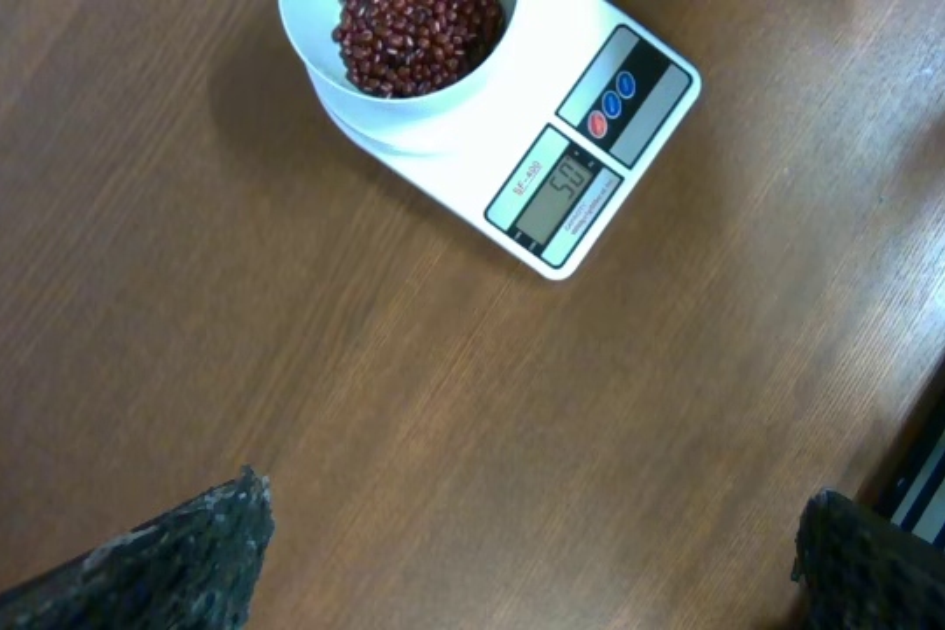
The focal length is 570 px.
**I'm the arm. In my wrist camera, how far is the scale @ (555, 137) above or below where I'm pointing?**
Aligning the fingers with the scale @ (555, 137), as seen in the wrist camera, takes a vertical move of 2.0 cm up.

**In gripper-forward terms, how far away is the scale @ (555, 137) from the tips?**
Looking down the gripper's axis, the fingertips are behind the scale @ (555, 137) by 27.4 cm.

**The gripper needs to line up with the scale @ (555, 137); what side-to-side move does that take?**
The arm's lateral step to align the jaws with the scale @ (555, 137) is 0.7 cm to the right.

